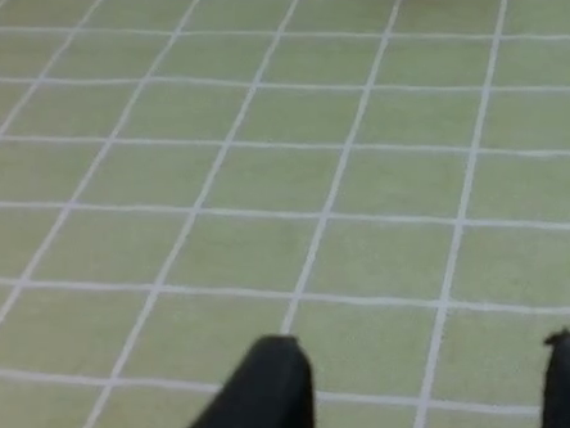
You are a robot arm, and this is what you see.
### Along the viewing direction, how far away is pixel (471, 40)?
465 millimetres.

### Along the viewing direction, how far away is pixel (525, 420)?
315 millimetres.

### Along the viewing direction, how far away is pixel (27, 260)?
401 millimetres.

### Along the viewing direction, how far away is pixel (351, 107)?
442 millimetres.

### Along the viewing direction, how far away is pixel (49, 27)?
522 millimetres.

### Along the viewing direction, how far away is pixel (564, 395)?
102 millimetres.

